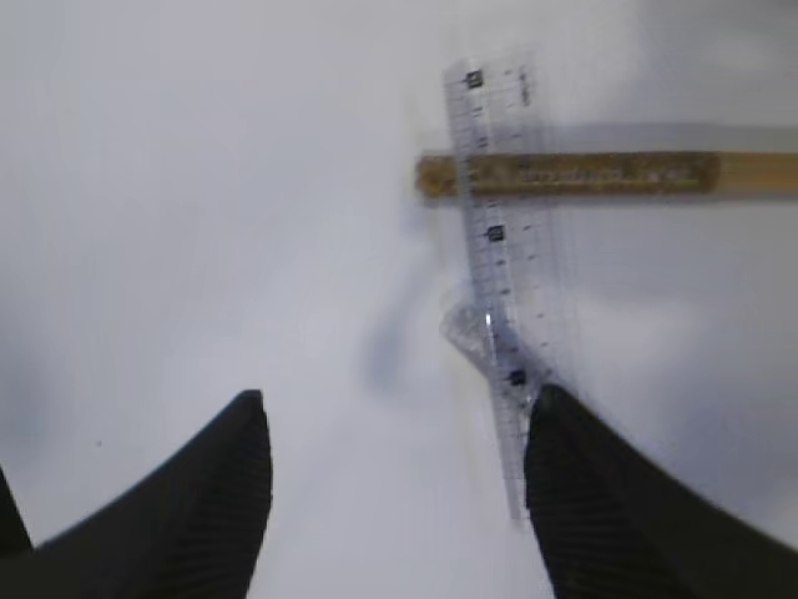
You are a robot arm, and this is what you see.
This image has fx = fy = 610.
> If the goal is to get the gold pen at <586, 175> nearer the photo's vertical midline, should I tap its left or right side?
right
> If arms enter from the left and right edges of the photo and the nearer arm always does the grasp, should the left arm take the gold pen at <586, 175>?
no
